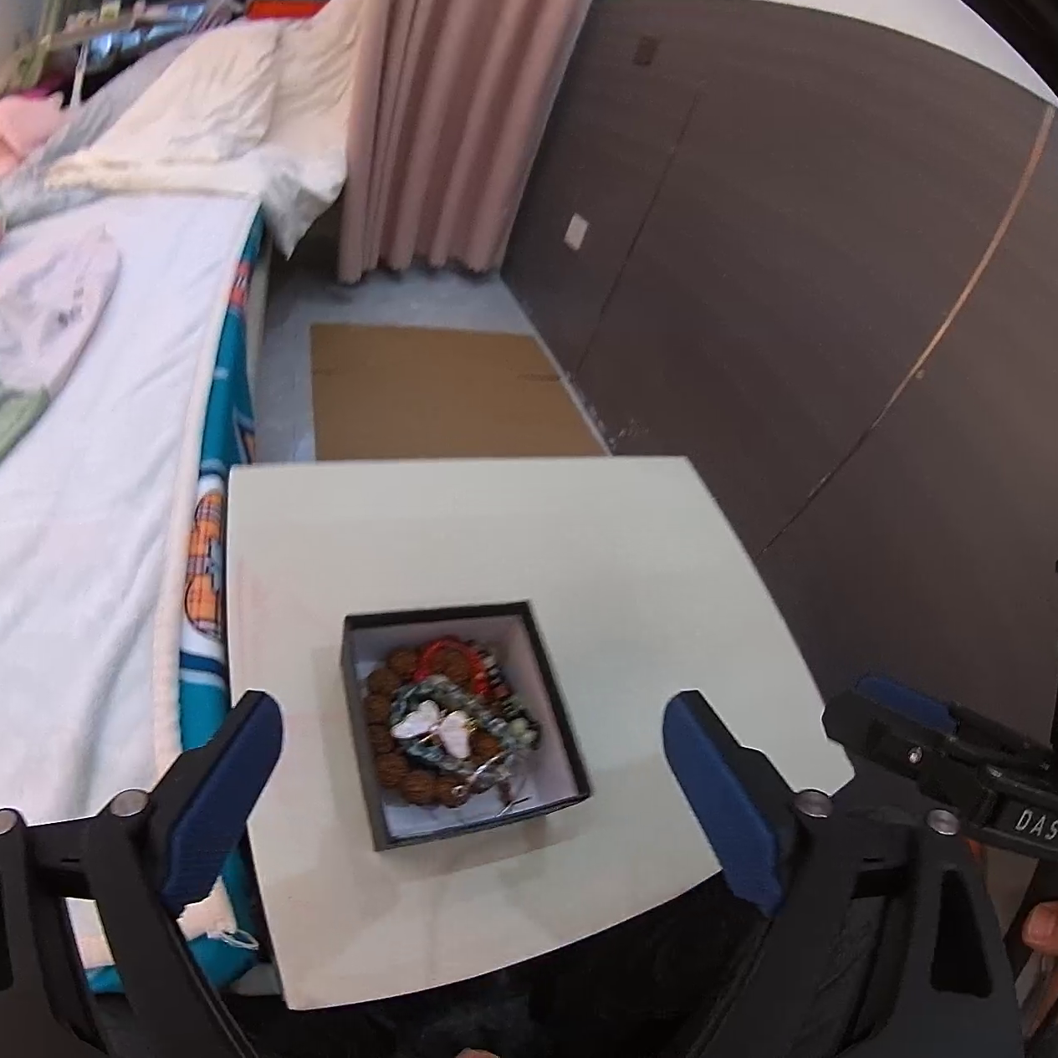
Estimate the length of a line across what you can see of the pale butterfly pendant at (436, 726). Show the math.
Real size ≈ 3.5 cm
Opposite edges: (406, 716), (469, 738)
Apparent size = sqrt((469 - 406)^2 + (738 - 716)^2) = 67 px
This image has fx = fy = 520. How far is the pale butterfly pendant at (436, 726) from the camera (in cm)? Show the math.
Depth = focal length * real size / apparent size = 520 * 3.5 / 67 = 27.2 cm
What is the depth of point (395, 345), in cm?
131.2
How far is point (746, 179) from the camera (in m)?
0.682
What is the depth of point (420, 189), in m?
1.291
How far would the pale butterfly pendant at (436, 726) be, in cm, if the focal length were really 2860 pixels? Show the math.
Depth = focal length * real size / apparent size = 2860 * 3.5 / 67 = 149.4 cm
